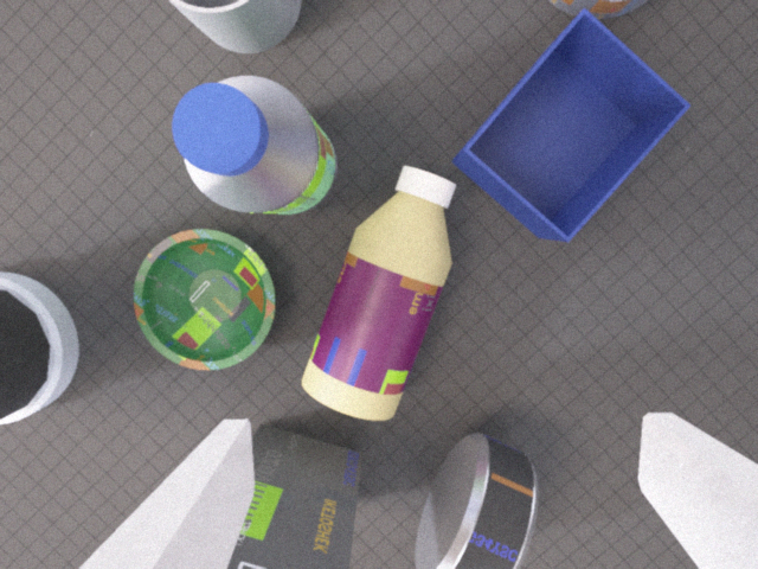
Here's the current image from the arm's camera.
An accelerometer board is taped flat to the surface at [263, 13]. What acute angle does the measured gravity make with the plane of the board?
1 degree
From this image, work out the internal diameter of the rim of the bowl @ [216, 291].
0.071 meters
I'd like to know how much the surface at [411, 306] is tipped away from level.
29 degrees
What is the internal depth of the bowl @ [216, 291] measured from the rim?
0.020 meters
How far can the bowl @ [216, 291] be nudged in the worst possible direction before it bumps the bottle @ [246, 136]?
0.022 meters
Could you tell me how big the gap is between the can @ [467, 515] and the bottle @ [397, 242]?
0.045 meters
